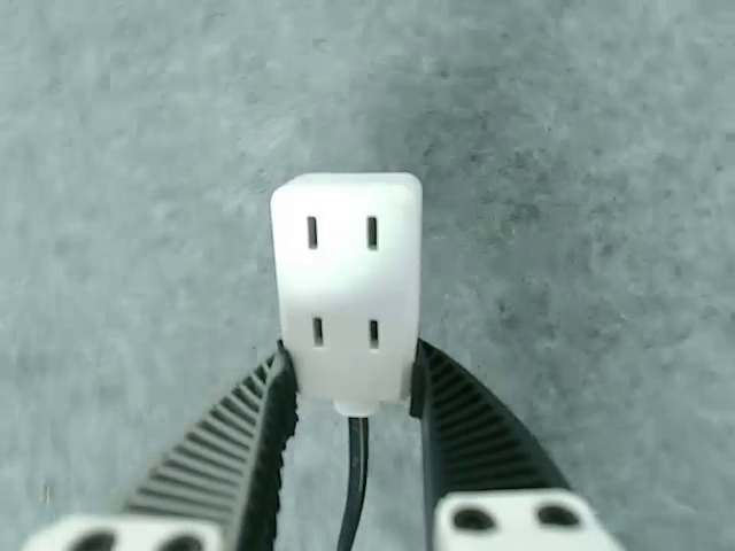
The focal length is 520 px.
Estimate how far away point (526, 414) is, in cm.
19.7
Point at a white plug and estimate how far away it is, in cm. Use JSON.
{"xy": [346, 229], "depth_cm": 10.4}
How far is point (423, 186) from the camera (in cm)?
19.3
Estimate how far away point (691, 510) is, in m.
0.197
